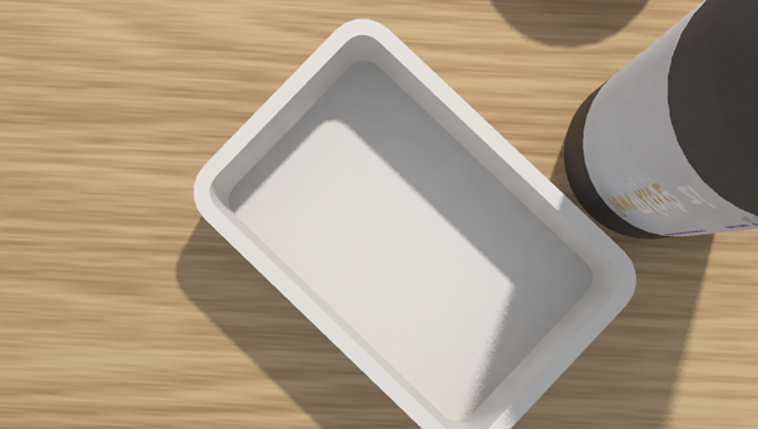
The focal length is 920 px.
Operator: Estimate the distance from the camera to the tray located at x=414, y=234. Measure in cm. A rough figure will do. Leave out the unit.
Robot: 41
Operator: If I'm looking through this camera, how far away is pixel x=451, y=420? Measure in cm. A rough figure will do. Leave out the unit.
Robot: 41
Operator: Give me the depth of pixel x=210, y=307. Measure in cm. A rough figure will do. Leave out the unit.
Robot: 41
